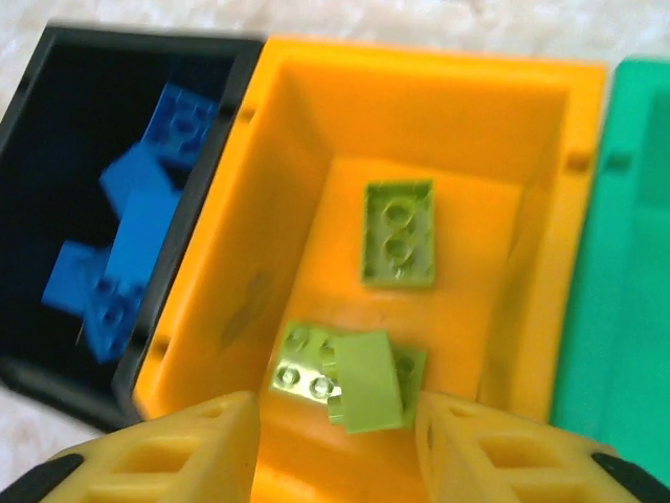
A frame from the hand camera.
**What left-right and up-down translation of the end effector aligns it with the orange-yellow bin seen at (419, 84), leaving depth alone? Roughly is fine. Write numbers in words.**
Right three centimetres, then up six centimetres.

**how much further does the gripper need to advance to be level with the orange-yellow bin seen at (419, 84)
Roughly is fine. Write numbers in words.**
Nine centimetres.

**I need the distance between the fingertips and the lime brick seen at (364, 383). Roughly is fine. Write numbers in words.**
Seven centimetres.

